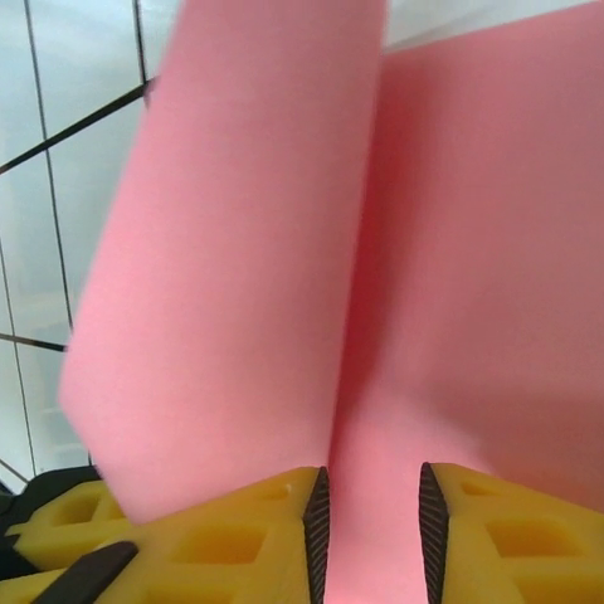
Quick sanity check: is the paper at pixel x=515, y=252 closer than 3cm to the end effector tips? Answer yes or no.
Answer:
No
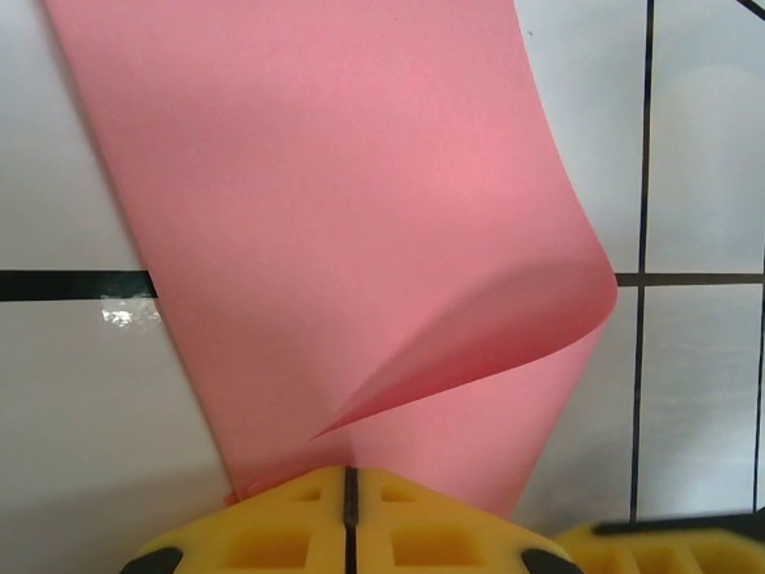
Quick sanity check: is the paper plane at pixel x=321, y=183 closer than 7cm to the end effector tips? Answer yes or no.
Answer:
Yes
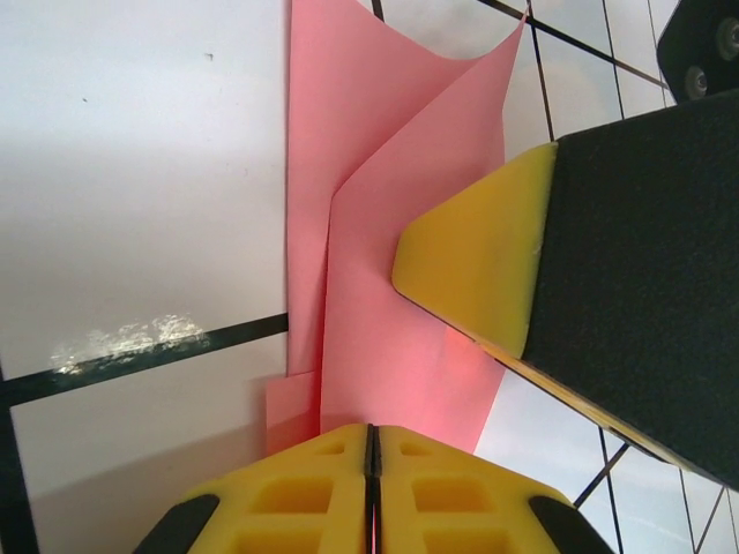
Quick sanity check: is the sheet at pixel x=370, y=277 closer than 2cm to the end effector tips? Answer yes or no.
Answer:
No
